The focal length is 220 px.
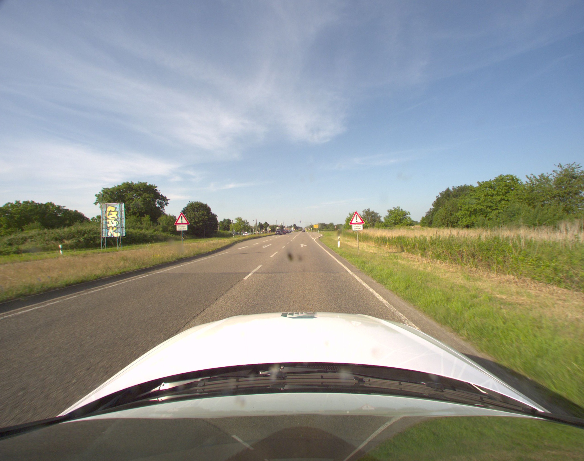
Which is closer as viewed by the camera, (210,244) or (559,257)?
(559,257)

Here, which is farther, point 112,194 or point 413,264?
point 112,194

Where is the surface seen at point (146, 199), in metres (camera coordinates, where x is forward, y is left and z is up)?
(56.36, 38.56, 7.61)

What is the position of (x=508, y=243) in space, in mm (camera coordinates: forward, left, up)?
(7807, -7597, -496)

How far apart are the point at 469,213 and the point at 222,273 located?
2228 inches

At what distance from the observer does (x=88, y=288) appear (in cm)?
588

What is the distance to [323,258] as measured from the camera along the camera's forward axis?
36.8 ft

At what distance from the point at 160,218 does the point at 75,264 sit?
52.3 metres

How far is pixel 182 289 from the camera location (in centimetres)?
562

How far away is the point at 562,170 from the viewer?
33206mm

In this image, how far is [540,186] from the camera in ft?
111

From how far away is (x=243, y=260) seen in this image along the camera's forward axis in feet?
36.4

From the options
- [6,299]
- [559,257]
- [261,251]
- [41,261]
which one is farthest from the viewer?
[261,251]

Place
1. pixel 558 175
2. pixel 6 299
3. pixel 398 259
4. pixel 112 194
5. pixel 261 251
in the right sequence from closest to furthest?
pixel 6 299
pixel 398 259
pixel 261 251
pixel 558 175
pixel 112 194

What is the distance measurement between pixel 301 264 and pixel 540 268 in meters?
7.67

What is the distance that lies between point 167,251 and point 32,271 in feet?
19.0

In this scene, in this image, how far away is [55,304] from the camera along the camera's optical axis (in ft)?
15.1

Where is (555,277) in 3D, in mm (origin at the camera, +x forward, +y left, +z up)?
(5952, -7056, -1300)

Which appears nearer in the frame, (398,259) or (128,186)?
(398,259)

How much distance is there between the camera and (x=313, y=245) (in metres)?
20.1

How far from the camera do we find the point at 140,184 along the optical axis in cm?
5783

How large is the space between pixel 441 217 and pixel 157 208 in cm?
7825

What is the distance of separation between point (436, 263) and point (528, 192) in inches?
1624
